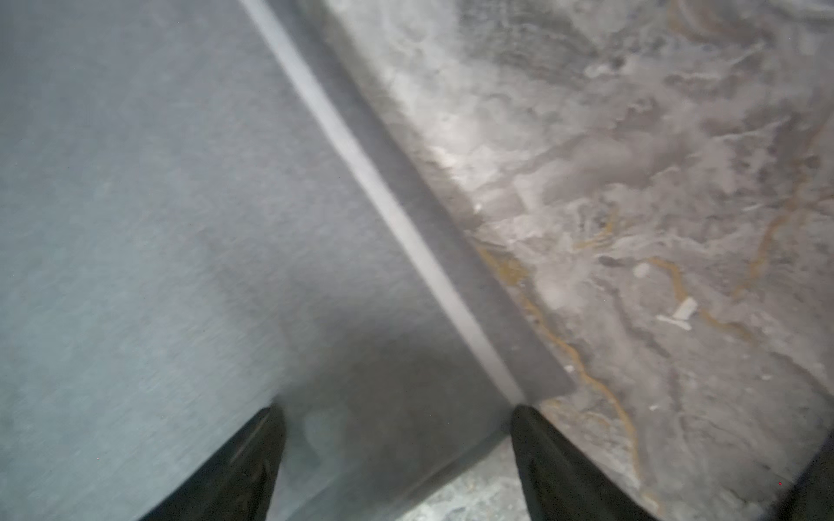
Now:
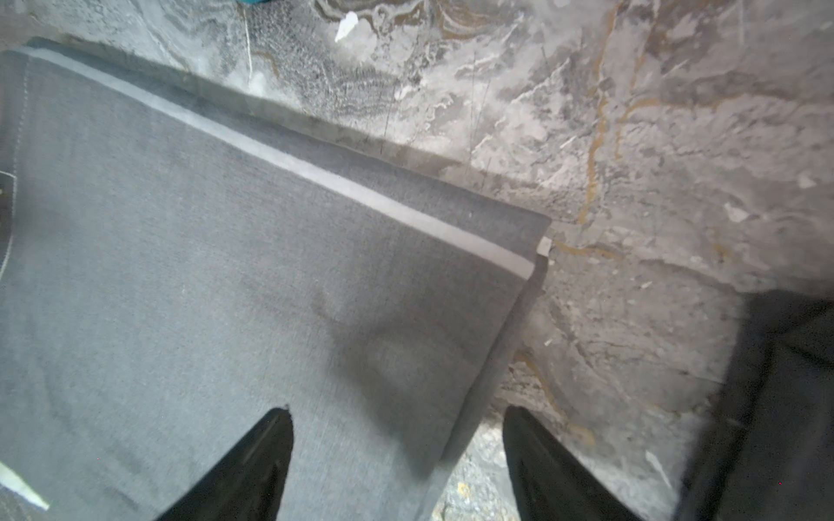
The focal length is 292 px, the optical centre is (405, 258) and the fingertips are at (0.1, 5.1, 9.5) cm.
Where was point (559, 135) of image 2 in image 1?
[747, 197]
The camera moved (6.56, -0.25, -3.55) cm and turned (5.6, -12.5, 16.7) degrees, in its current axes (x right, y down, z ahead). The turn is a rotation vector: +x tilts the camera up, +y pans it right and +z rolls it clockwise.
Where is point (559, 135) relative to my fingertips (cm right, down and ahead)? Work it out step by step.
Match in image 1: (747, 197)
Lens distortion: small
Without the rotation = (747, 197) rotated by (-5.6, 12.5, -16.7) degrees = (887, 75)
Disparity in x = 887 − 559 = 328 px
Pixels from centre = 887 − 405 = 482 px
Depth = (focal length × move right − pixels from centre × move ahead) / disparity = (292 × 6.56 − 482 × (-3.55)) / 328 = (1915.52 − (-1711.1)) / 328 = 3626.62 / 328 = 11.1 cm
Right of the camera ≈ 5.9 cm
Down from the camera ≈ -4.4 cm
From the fingertips = (right, down, depth) − fingertips = (5.9, -4.4, 11.1) − (0.1, 5.1, 9.5) = (5.8, -9.5, 1.6) cm
Would closing now pinch that exact spot? no
